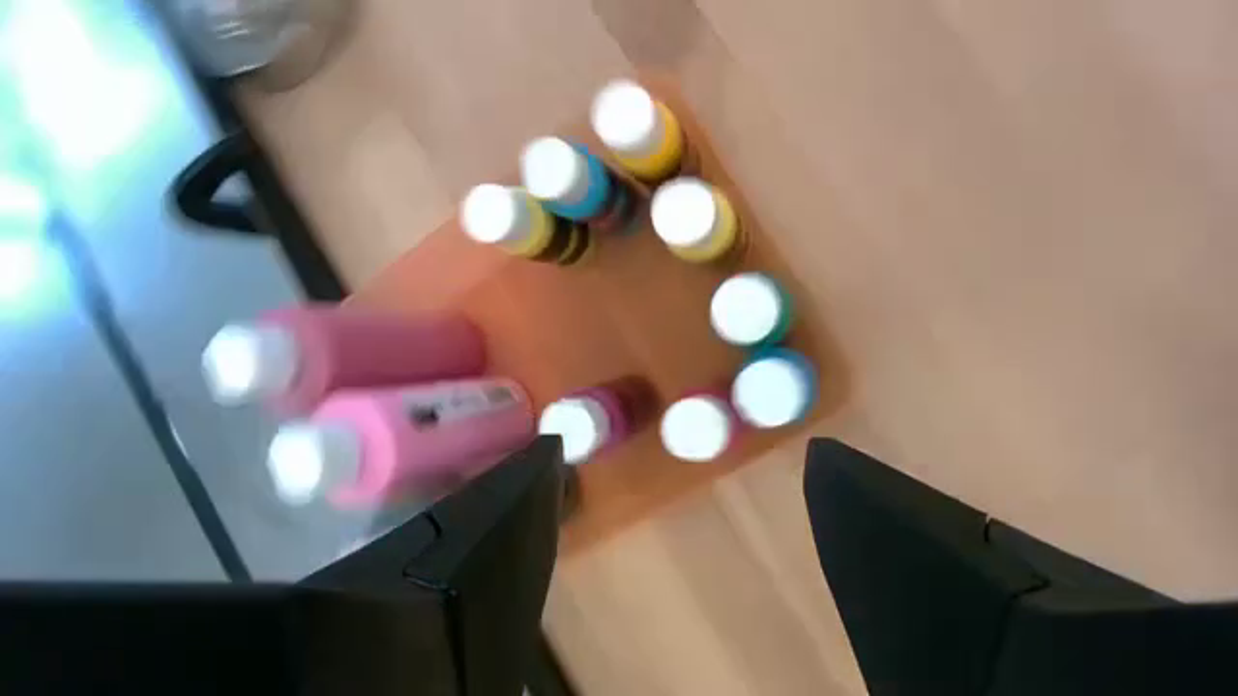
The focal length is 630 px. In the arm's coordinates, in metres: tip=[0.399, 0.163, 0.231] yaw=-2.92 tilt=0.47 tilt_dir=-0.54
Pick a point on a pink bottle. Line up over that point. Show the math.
Pink bottle: pixel (320, 348)
Spot straight below the gripper: (779, 390)
Offset right in the image ≈ -0.189 m
Offset up in the image ≈ 0.017 m
Image right, in the arm's axes = (cos(yaw), sin(yaw)) = (cos(-2.92), sin(-2.92)) = (-0.976, -0.220)
Image up, in the arm's axes = (-sin(yaw), cos(yaw)) = (0.220, -0.976)
Move = offset right × image right + offset up × image up = -0.189 × (-0.976, -0.220) + 0.017 × (0.220, -0.976) = (0.188, 0.025) m
Goal = tip + move = (0.399, 0.163) + (0.188, 0.025) = (0.587, 0.188) m
Distance to move = √(0.188² + 0.025²) = 0.190 m
Lined up to begin with (within 0.02 m)? 0.190 ≥ 0.02, so no
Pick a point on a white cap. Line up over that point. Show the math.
White cap: pixel (252, 356)
Spot straight below the gripper: (779, 390)
Offset right in the image ≈ -0.199 m
Offset up in the image ≈ 0.015 m
Image right, in the arm's axes = (cos(yaw), sin(yaw)) = (cos(-2.92), sin(-2.92)) = (-0.976, -0.220)
Image up, in the arm's axes = (-sin(yaw), cos(yaw)) = (0.220, -0.976)
Move = offset right × image right + offset up × image up = -0.199 × (-0.976, -0.220) + 0.015 × (0.220, -0.976) = (0.198, 0.029) m
Goal = tip + move = (0.399, 0.163) + (0.198, 0.029) = (0.597, 0.192) m
Distance to move = √(0.198² + 0.029²) = 0.200 m
Lined up to begin with (within 0.02 m)? 0.200 ≥ 0.02, so no
